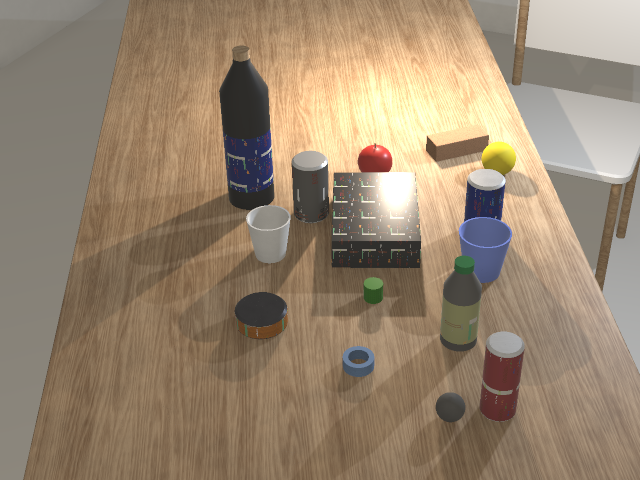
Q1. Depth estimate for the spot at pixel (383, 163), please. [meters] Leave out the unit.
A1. 1.94

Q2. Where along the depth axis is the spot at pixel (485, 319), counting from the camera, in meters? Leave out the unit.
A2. 1.64

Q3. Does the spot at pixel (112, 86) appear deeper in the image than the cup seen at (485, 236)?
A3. Yes

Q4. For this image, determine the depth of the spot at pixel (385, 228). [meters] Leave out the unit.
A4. 1.75

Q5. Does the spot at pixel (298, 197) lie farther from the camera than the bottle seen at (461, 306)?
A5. Yes

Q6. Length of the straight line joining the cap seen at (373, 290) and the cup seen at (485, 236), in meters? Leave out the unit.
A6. 0.23

